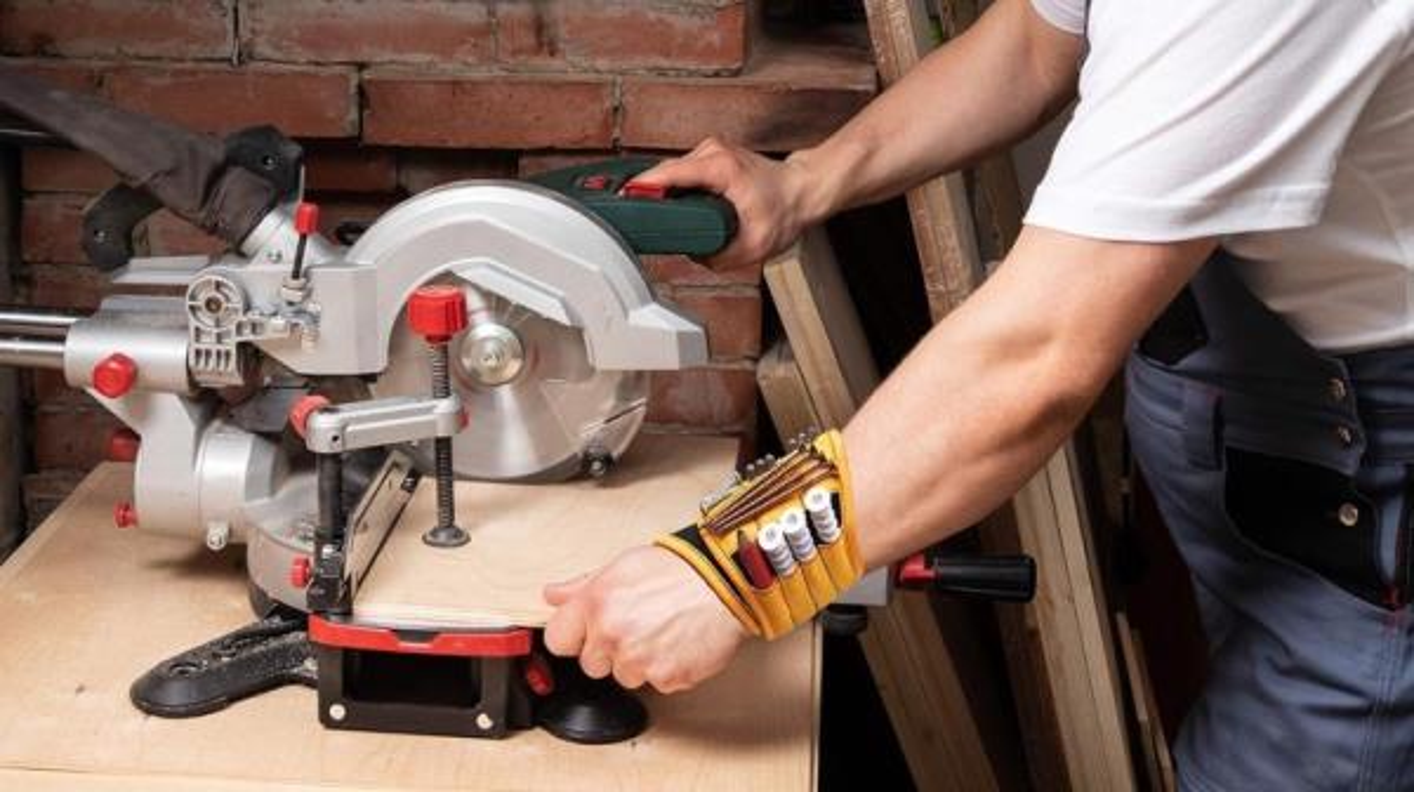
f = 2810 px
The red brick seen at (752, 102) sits 253 cm from the camera.
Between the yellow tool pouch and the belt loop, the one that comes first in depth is the yellow tool pouch.
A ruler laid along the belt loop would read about 7 cm.
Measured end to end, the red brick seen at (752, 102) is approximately 23 cm.
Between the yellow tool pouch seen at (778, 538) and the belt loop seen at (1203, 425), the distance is 46 cm.
